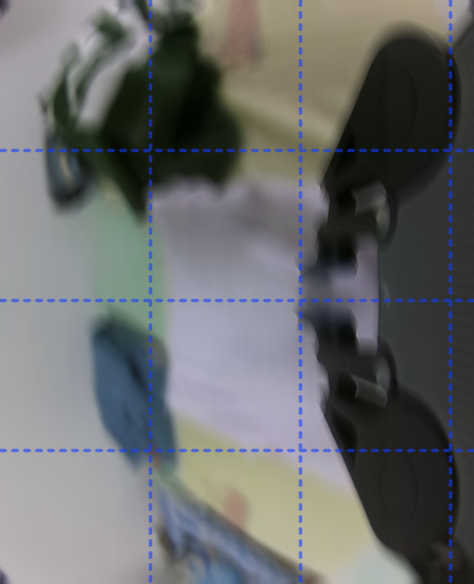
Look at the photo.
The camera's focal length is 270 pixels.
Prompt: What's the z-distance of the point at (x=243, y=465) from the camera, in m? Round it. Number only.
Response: 0.28

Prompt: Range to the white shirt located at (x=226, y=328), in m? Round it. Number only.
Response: 0.23

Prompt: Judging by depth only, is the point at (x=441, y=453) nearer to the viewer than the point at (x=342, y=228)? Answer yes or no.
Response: Yes.

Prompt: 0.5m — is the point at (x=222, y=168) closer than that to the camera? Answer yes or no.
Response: Yes.

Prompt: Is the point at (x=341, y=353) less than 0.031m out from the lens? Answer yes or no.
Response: No.

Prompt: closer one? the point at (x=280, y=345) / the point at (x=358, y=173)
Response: point at (x=358, y=173)

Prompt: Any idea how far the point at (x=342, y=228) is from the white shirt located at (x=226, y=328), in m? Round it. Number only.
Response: 0.17

